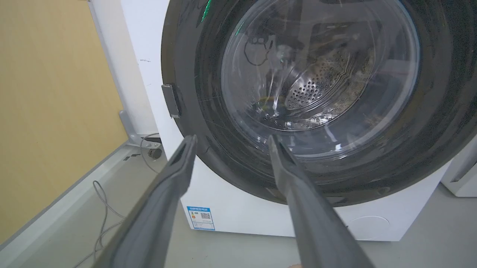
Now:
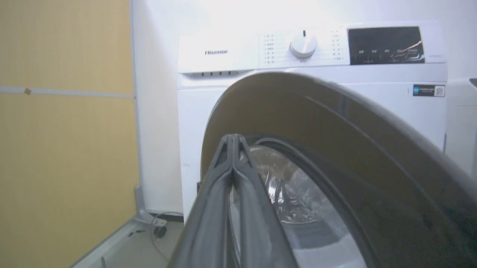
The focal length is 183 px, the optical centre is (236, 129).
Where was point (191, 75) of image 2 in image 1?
out of view
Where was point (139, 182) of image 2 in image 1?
[122, 106]
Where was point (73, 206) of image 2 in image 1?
[48, 133]
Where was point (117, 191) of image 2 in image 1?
[98, 116]
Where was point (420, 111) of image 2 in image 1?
out of view
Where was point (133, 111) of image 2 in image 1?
[92, 19]
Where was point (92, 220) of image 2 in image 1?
[78, 147]
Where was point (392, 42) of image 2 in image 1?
out of view
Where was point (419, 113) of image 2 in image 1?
out of view
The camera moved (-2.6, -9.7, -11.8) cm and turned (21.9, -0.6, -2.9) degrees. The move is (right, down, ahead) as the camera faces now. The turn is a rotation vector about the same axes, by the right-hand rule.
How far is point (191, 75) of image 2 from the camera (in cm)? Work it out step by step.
In image 1: out of view, so can't triangulate
Depth ≈ 45.5 cm
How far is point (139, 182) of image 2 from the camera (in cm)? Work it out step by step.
In image 1: (122, 106)
Lens distortion: small
With the camera's turn undone = (122, 106) rotated by (-21.9, 0.6, 2.9) degrees = (122, 171)
Disparity in x = 122 - 139 = -17 px
Pixels from centre = 122 - 236 = -114 px
Depth = (focal length · move right - pixels from centre · move ahead) / disparity = (183 · (-2.6) - (-114) · (-11.8)) / (-17) = (-475.8 - 1345.2) / (-17) = -1821 / (-17) = 107.1 cm
